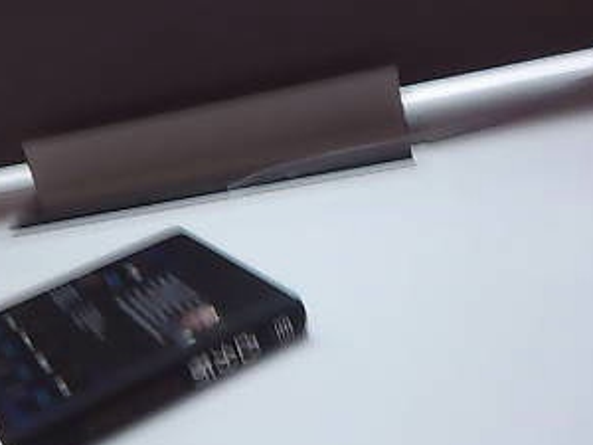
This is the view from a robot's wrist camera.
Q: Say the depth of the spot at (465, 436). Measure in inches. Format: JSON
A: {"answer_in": 17.4}
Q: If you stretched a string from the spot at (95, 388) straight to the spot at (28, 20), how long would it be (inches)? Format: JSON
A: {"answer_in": 18.2}
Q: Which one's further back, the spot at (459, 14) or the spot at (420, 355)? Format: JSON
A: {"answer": "spot at (459, 14)"}
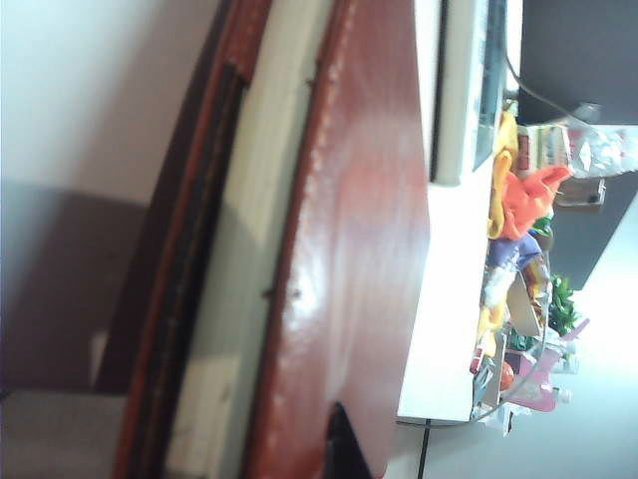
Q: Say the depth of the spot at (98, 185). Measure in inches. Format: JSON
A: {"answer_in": 3.3}
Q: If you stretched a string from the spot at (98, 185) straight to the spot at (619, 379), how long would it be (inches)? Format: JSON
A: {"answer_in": 137.9}
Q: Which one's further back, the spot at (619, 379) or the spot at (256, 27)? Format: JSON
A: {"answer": "spot at (619, 379)"}
